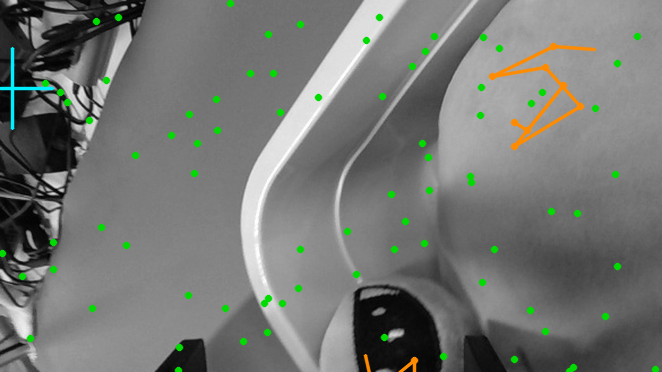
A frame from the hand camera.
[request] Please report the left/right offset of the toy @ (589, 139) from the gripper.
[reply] 7.6 centimeters right
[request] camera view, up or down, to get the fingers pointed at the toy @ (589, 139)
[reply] Up
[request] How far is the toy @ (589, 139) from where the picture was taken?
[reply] Roughly 12.6 centimeters
